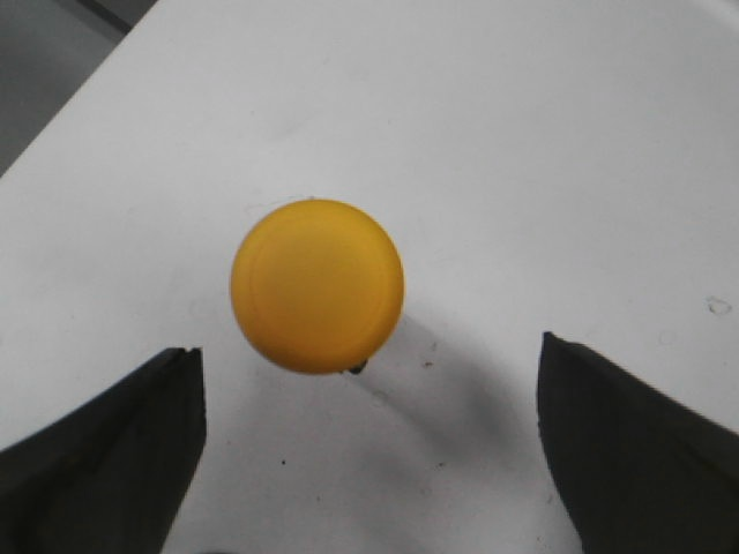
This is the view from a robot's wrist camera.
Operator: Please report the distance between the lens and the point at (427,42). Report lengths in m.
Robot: 0.220 m
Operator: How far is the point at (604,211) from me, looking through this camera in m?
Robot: 0.212 m
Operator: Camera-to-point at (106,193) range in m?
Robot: 0.199 m
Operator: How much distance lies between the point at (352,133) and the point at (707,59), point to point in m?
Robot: 0.146 m
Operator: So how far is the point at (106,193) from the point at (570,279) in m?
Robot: 0.168 m
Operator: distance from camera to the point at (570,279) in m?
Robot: 0.206 m
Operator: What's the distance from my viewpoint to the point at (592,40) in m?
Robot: 0.226 m
